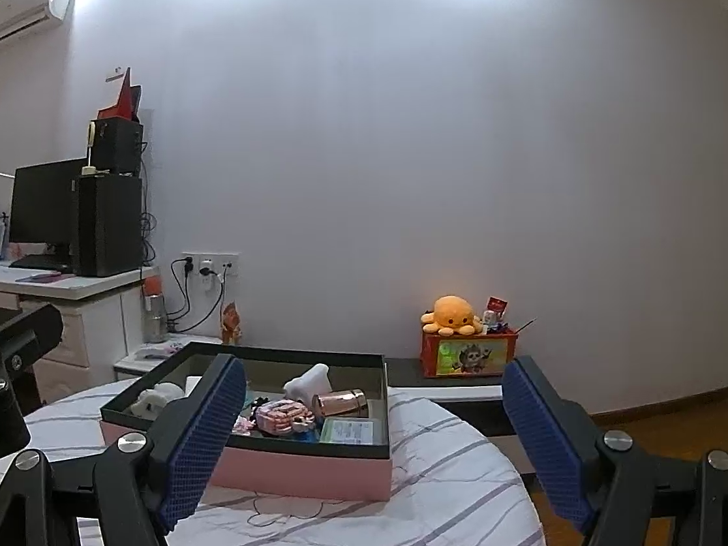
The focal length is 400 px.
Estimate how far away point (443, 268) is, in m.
1.555
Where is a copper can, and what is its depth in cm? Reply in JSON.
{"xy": [344, 402], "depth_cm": 41.7}
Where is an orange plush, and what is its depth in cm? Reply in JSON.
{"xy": [453, 317], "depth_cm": 136.2}
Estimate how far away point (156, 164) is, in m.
1.495
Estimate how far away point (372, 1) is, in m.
1.447
